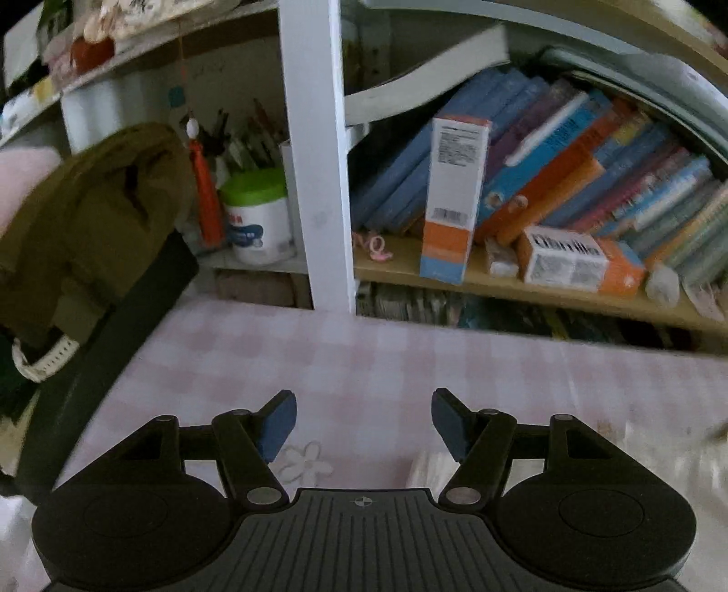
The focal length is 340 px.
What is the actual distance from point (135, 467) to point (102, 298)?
26.3 centimetres

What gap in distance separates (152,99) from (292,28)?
0.476 meters

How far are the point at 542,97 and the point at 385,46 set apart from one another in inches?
10.18

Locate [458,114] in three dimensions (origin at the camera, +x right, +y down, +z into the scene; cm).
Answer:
(8.9, -19.1, 27.5)

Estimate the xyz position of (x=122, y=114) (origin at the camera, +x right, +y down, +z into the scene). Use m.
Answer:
(-0.408, -0.334, 0.386)

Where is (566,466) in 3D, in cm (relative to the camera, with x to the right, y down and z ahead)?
(4.7, 3.5, 6.3)

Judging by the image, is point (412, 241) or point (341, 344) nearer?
point (341, 344)

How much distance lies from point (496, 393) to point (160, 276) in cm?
36.4

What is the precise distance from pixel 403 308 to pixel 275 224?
172 mm

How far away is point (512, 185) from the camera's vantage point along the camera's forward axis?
0.992 ft

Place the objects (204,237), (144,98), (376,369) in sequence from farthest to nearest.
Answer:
(144,98) > (204,237) > (376,369)

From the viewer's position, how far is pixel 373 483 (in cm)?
21.0

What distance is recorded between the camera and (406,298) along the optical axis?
385 mm

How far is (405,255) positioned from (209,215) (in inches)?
8.26

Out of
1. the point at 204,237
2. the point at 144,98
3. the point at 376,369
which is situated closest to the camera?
the point at 376,369

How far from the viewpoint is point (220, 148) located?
42.0 centimetres

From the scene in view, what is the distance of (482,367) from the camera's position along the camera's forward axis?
0.283 meters

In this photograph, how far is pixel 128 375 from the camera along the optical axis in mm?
274

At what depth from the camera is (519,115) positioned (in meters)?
0.259

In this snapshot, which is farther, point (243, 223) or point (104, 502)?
point (243, 223)

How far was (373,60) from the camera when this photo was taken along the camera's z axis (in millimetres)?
383

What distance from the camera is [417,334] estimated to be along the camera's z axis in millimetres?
316

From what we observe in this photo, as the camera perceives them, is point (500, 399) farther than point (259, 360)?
No
